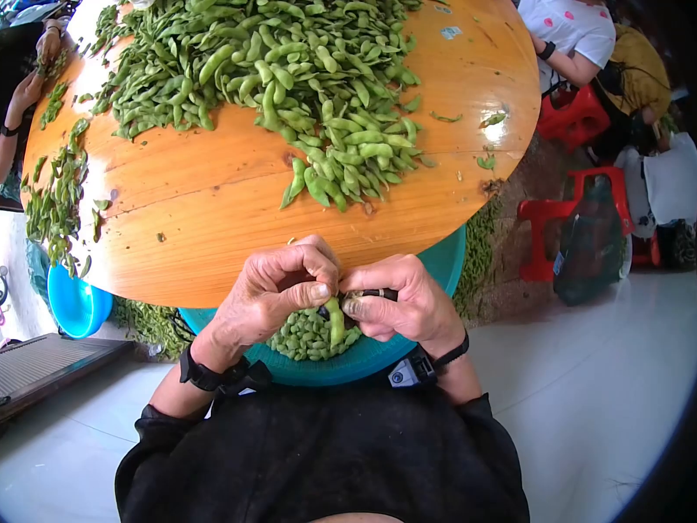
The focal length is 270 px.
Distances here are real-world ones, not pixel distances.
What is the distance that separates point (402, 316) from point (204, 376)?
0.208m

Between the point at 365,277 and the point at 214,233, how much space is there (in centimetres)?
17.2

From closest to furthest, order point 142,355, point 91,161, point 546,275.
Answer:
point 91,161, point 142,355, point 546,275

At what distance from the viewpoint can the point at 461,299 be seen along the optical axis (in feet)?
3.761

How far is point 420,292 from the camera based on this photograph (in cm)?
22.2

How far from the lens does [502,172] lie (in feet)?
0.997

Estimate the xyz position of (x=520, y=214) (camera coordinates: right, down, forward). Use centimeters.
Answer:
(90.4, -22.1, 116.1)

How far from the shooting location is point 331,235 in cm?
28.4

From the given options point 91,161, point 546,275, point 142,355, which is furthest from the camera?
point 546,275

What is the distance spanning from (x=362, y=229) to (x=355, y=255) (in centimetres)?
2.9

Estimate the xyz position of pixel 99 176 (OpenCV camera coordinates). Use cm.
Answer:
(-34.4, -11.6, 23.6)

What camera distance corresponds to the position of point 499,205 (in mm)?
1154

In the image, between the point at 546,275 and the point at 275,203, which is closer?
the point at 275,203

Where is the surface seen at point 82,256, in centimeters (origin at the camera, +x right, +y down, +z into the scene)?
(-37.6, 0.0, 23.9)

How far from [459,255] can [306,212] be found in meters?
0.213

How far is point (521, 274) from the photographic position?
121.1 cm

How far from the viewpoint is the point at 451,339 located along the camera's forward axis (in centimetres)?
25.5

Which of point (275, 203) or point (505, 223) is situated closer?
point (275, 203)

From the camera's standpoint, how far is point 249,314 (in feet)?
0.657

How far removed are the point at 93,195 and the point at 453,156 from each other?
1.611 feet

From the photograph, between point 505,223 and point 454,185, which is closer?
point 454,185

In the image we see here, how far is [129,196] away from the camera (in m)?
0.245

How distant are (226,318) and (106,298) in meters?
1.071
